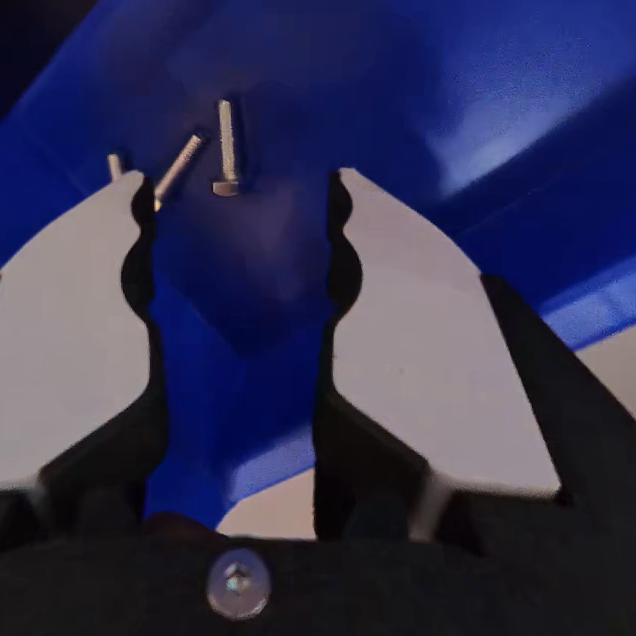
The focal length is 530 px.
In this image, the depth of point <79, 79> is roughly 16.0 centimeters.
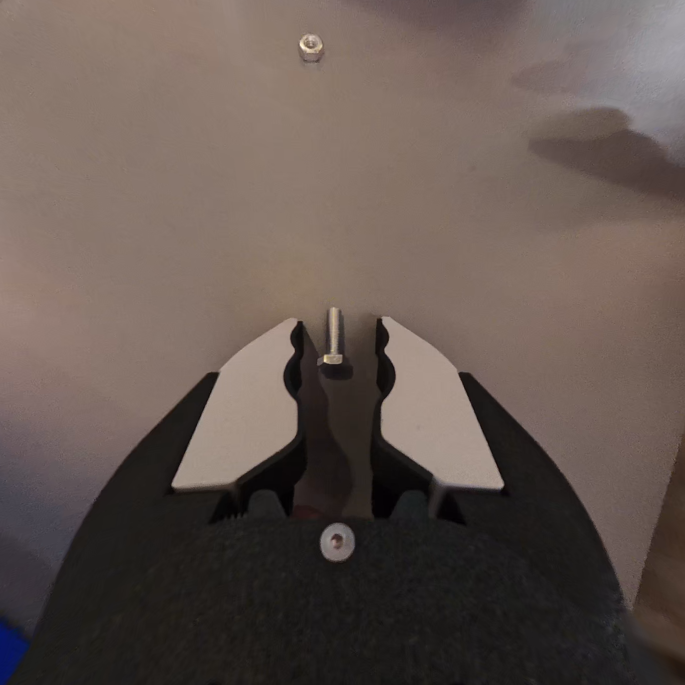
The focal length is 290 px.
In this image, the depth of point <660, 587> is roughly 12.7 centimeters.
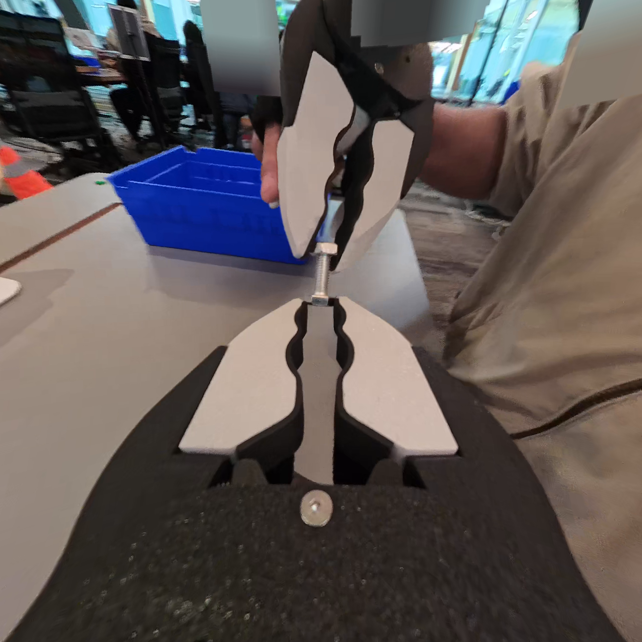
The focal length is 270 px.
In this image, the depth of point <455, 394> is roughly 7.6 centimeters.
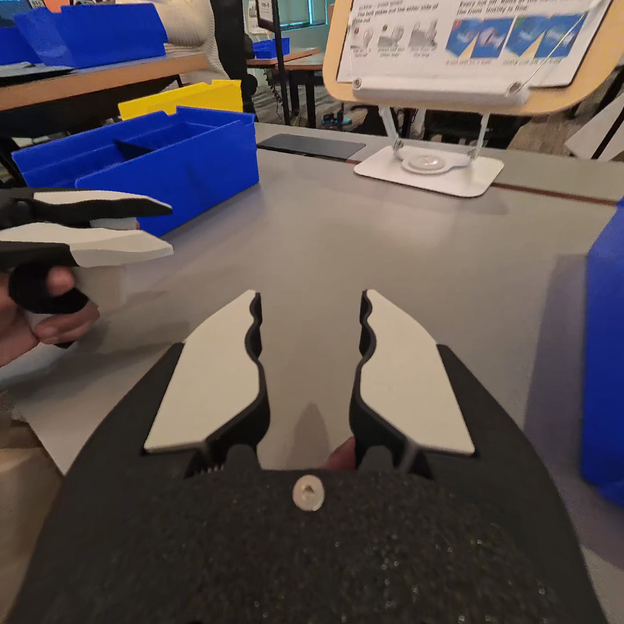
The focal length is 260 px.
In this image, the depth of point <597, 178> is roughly 40.7 centimeters.
